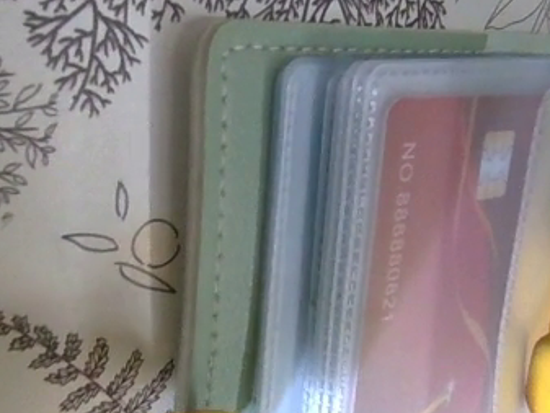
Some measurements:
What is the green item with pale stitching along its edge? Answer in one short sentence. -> It is the cover of a card holder.
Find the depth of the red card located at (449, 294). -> Around 0.108 m.
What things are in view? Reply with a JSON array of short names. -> ["card holder", "card", "clear plastic sleeves", "patterned cloth", "yellow object"]
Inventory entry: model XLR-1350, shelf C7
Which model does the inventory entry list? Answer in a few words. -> XLR-1350
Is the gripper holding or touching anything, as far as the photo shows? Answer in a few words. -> Can't tell; contact isn't clearly visible.
